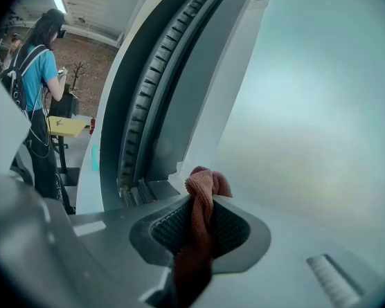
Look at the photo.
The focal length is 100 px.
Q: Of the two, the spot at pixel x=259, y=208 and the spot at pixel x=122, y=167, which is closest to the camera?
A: spot at pixel x=259, y=208
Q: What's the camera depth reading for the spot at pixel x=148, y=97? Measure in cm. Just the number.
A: 10.2
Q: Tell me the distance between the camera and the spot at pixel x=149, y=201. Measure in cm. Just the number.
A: 12.0
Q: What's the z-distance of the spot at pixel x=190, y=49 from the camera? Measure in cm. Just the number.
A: 8.9
